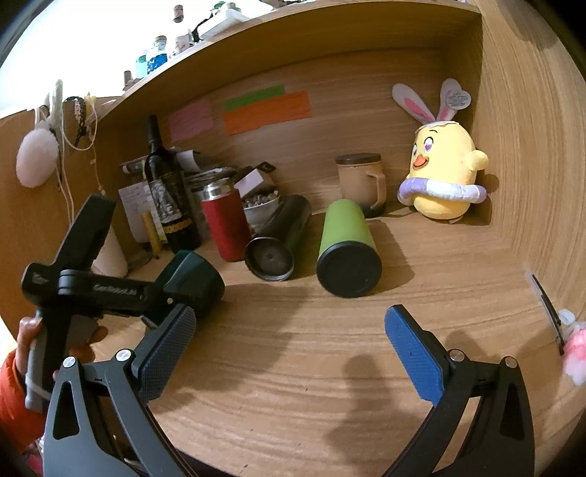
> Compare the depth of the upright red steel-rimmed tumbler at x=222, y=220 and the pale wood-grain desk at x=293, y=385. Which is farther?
The upright red steel-rimmed tumbler is farther.
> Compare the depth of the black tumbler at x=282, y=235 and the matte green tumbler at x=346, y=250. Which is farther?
The black tumbler is farther.
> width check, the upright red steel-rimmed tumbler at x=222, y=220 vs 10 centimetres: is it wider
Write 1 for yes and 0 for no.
0
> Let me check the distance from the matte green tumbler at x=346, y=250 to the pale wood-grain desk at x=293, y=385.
It's about 5.0 inches.
